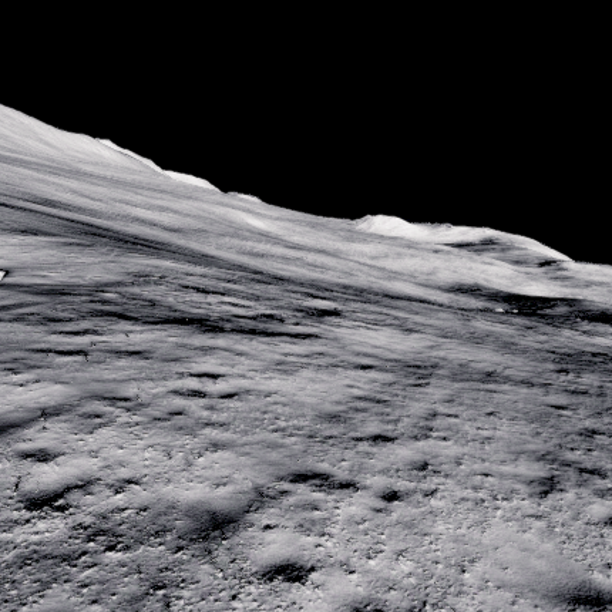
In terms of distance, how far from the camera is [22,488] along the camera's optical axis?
5850 millimetres

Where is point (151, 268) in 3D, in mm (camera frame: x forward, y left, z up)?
(21332, 7038, 1591)

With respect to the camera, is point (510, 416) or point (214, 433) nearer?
point (214, 433)

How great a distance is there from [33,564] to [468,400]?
1025 centimetres

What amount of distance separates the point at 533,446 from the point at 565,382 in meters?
7.61

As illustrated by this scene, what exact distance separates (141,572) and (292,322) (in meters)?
12.4

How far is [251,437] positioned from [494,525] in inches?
163

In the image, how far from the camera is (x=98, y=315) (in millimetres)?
13356

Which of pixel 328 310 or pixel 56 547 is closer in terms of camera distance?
pixel 56 547

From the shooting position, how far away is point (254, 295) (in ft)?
65.9

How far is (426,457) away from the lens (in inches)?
322

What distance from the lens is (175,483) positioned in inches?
249

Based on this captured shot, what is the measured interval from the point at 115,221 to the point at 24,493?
66183 millimetres

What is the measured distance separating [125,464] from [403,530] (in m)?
4.15

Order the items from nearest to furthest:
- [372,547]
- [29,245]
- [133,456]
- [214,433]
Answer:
[372,547], [133,456], [214,433], [29,245]

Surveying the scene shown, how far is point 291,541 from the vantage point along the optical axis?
5.43m

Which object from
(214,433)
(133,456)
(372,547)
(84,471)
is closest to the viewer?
(372,547)

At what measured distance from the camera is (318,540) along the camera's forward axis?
5.53 m

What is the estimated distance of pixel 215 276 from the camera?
22.6 m

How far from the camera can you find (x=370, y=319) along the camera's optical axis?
20.6 meters

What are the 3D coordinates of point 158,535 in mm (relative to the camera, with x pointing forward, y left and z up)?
(5292, 1803, -2826)

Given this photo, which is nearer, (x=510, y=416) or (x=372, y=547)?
(x=372, y=547)

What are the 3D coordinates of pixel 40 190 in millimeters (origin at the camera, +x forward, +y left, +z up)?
(77799, 43063, 18259)
